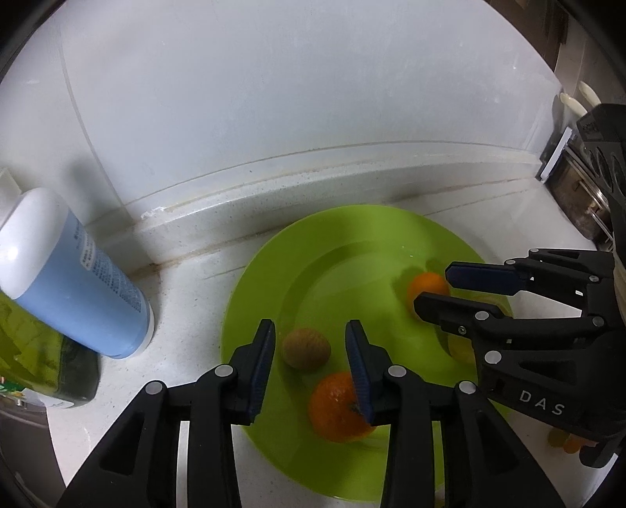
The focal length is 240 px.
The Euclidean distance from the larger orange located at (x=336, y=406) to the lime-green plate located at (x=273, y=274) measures 0.097 m.
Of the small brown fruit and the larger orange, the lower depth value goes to the larger orange.
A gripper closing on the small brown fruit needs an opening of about 0.030 m.
